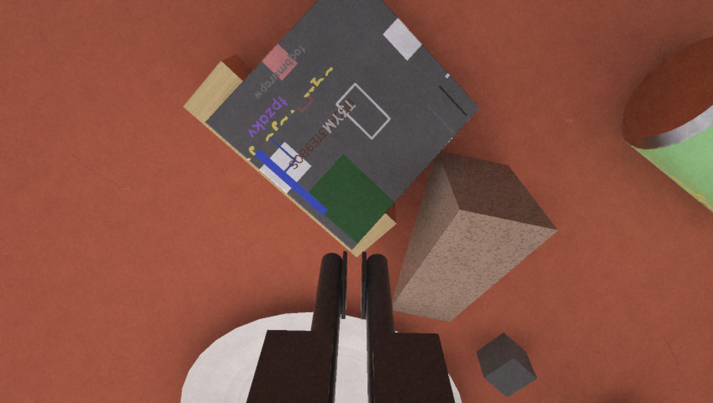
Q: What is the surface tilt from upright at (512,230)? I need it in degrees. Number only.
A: 56
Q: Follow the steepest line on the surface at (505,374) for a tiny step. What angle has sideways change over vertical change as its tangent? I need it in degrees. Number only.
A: 90
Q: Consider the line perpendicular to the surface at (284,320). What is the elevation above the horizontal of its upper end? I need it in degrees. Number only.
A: 83
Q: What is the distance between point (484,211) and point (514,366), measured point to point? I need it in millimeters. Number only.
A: 158
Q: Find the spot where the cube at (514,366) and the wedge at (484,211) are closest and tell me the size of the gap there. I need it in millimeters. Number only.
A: 34
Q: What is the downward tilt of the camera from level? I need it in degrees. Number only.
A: 65
